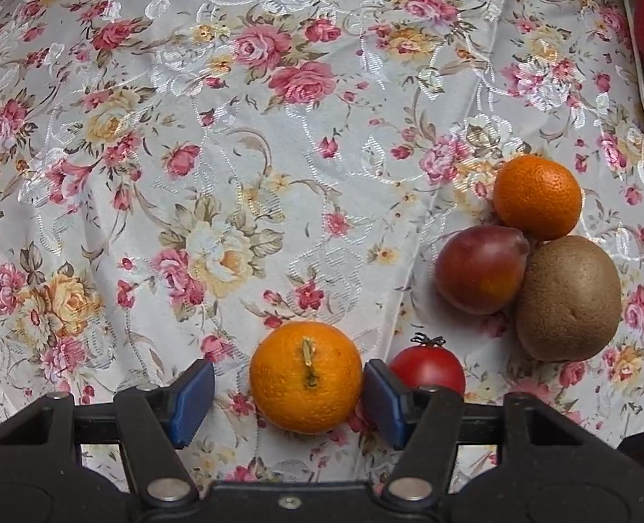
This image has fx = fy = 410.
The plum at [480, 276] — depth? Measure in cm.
14.5 centimetres
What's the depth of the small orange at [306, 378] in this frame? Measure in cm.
13.3 centimetres
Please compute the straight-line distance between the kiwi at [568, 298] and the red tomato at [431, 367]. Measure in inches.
2.3 inches
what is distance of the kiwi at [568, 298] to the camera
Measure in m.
0.134 metres
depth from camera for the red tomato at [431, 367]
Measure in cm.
14.4 centimetres
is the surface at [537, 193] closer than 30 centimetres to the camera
Yes
